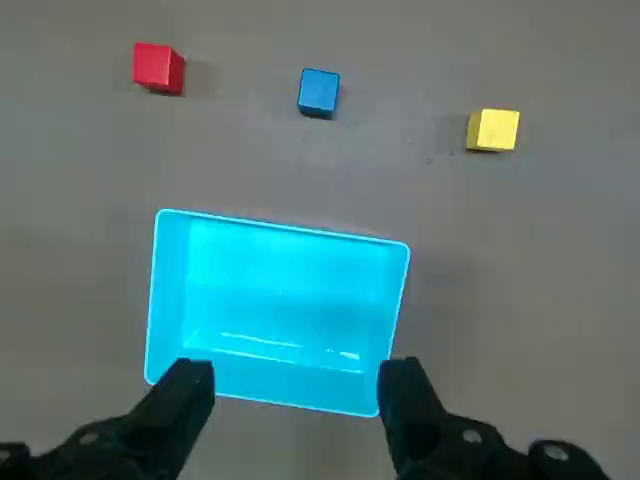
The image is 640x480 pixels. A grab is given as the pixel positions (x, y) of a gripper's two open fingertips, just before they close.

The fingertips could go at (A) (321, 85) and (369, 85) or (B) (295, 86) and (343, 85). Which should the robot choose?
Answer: B

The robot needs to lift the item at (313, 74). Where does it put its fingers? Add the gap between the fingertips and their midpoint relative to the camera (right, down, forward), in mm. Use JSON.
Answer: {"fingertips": [[293, 91], [344, 100]], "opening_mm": 71, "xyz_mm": [-5, -202, 526]}

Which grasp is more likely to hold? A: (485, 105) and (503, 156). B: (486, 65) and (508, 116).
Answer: A

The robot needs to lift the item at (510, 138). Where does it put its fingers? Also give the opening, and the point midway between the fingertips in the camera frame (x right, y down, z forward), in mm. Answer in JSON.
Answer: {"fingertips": [[457, 138], [518, 127]], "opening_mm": 84, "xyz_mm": [228, -153, 531]}

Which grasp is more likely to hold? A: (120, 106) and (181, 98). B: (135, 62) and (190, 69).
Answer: B

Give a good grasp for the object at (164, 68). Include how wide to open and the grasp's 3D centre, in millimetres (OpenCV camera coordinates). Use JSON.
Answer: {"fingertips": [[140, 92], [184, 49]], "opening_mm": 86, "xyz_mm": [-222, -239, 530]}

